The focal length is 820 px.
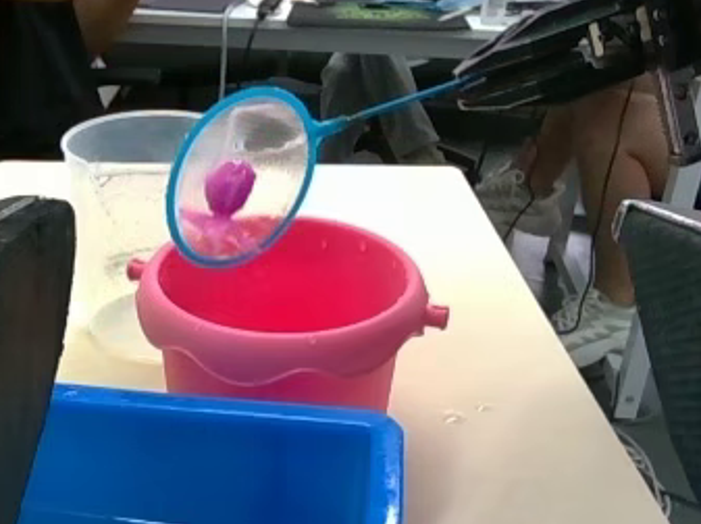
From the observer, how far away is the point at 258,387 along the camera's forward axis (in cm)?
29.2

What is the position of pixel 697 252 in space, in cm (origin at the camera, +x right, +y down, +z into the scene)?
(3.5, -0.1, 8.5)

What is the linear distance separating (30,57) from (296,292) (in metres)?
0.761

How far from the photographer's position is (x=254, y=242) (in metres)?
0.352

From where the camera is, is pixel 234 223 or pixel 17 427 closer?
pixel 17 427

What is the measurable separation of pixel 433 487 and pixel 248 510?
100 millimetres

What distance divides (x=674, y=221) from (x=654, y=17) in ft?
0.897

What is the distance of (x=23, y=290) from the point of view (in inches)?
3.08

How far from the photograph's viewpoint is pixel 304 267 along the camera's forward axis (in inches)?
14.61

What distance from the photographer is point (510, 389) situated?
0.424 m

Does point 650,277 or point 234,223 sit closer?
point 650,277

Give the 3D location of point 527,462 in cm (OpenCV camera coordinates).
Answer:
(8.0, 9.2, 38.1)

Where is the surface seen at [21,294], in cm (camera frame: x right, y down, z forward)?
(-3.2, 0.3, 7.7)

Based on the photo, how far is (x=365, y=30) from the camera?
114.2 cm

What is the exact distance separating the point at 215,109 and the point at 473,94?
11.6cm

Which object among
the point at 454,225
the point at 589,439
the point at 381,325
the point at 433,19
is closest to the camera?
the point at 381,325

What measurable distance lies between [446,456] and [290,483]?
0.116 m

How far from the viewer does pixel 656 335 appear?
0.315ft

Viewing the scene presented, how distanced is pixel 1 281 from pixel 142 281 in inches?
9.47

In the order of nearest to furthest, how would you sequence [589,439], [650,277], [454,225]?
[650,277] < [589,439] < [454,225]

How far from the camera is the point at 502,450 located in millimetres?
386

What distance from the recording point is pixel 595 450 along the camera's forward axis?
1.288 ft
